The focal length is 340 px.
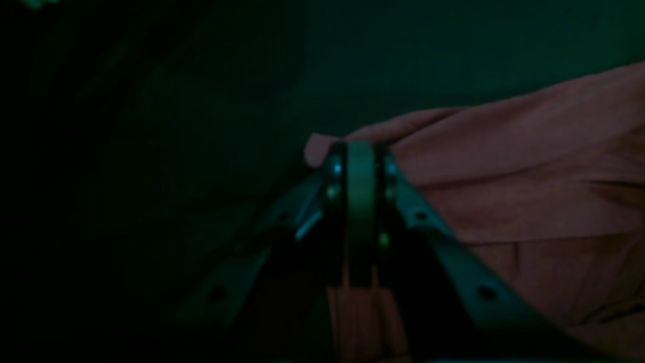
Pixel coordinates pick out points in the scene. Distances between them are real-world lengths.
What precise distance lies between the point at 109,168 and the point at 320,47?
18.2 centimetres

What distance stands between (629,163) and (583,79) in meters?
0.098

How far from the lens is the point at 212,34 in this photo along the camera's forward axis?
0.895ft

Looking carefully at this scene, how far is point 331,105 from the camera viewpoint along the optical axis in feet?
0.912

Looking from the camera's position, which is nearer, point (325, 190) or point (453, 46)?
point (325, 190)

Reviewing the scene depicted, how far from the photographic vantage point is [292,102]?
0.902 ft

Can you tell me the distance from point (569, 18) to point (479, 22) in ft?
0.343

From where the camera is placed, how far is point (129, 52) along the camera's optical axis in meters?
0.265

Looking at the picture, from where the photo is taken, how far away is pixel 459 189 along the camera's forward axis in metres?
0.269

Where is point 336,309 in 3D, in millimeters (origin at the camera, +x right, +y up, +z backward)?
(11, -94, -250)

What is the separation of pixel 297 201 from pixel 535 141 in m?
0.281

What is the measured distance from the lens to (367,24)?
287 mm

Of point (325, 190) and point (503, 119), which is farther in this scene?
point (503, 119)

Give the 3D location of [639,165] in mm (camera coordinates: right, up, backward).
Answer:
(322, 16, -314)

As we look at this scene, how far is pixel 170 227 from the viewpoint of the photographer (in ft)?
0.843

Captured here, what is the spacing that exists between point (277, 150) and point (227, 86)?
0.062 m

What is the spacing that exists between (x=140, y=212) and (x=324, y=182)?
20.2cm

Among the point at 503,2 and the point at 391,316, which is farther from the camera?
the point at 503,2

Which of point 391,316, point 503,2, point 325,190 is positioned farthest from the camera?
point 503,2

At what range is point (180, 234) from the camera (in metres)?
0.257

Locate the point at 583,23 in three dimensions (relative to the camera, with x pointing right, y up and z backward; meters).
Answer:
(0.264, 0.161, -0.318)

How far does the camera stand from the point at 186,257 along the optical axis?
25.6 centimetres

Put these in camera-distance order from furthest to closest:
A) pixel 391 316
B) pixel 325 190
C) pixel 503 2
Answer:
pixel 503 2 → pixel 391 316 → pixel 325 190
